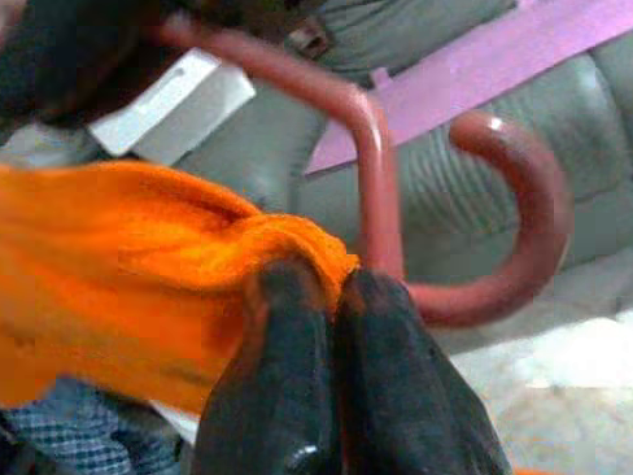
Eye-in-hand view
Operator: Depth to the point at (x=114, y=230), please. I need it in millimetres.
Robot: 122 mm
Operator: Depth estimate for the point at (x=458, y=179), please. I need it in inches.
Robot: 34.5 in
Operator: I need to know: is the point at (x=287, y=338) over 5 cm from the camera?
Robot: yes
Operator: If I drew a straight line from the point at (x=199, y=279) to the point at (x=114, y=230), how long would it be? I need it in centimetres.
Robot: 3.0 cm
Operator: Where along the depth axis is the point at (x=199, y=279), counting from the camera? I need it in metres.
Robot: 0.107 m
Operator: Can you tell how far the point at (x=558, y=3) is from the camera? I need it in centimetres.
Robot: 98.3 cm
